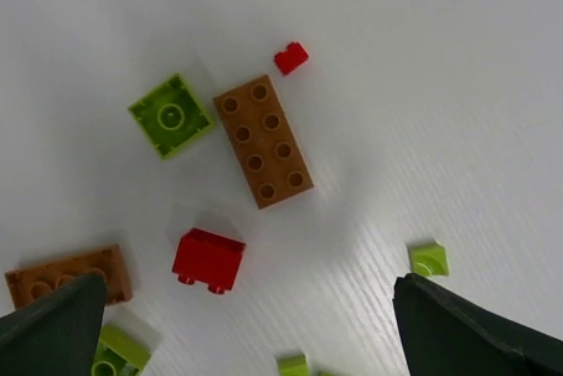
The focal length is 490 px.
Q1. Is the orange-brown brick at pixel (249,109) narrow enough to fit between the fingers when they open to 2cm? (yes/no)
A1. no

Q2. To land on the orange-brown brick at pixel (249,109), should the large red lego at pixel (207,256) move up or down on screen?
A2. up

